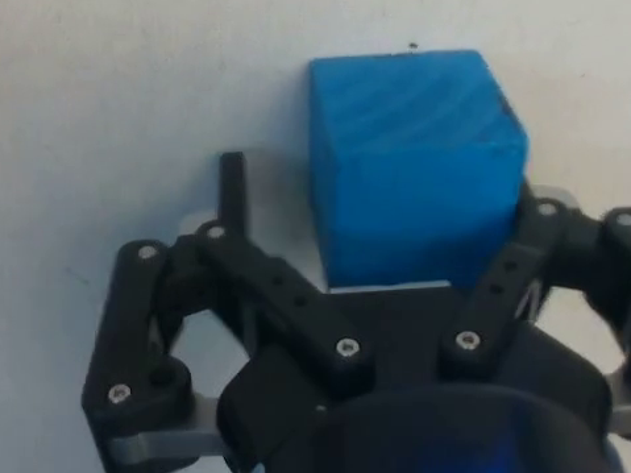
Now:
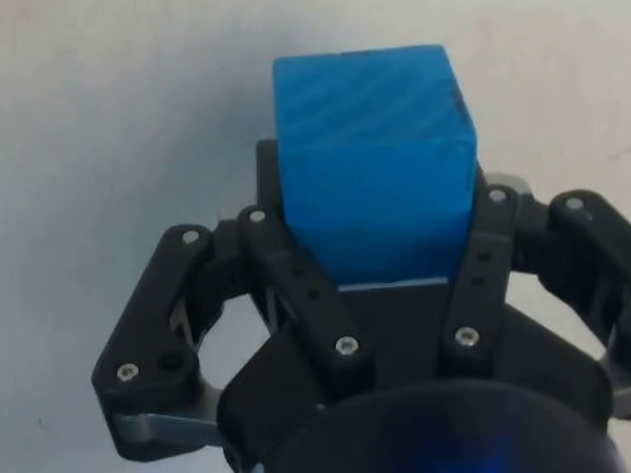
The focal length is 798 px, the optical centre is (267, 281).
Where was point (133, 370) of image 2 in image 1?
moved
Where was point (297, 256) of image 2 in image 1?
moved
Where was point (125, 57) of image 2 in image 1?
[102, 138]
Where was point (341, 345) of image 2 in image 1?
moved
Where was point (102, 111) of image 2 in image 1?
[72, 198]
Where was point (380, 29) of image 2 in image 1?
hidden
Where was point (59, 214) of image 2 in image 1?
[21, 311]
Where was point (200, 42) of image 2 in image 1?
[196, 122]
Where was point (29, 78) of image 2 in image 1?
out of view
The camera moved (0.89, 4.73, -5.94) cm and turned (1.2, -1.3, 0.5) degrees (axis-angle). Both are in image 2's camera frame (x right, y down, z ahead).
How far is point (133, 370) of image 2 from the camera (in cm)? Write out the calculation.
Same point in image 1: it moved, so can't triangulate
Estimated depth ≈ 15.1 cm
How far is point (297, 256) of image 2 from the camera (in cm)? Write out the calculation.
Same point in image 1: it moved, so can't triangulate
Estimated depth ≈ 16.2 cm
